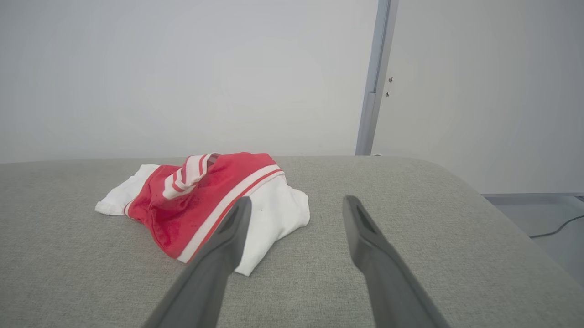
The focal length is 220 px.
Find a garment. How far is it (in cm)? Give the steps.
Location: (179, 198)
Edge pixels: (161, 249), (268, 155)
Size in pixels = √((268 - 161)² + (249 - 155)²) = 142 px
Physical size ≈ 16.0 cm
Depth = focal length · physical size / size in pixels = 220 · 16.0 / 142 = 24.8 cm
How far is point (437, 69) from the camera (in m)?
0.580
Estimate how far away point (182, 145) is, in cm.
61.7
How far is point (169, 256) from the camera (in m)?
0.223
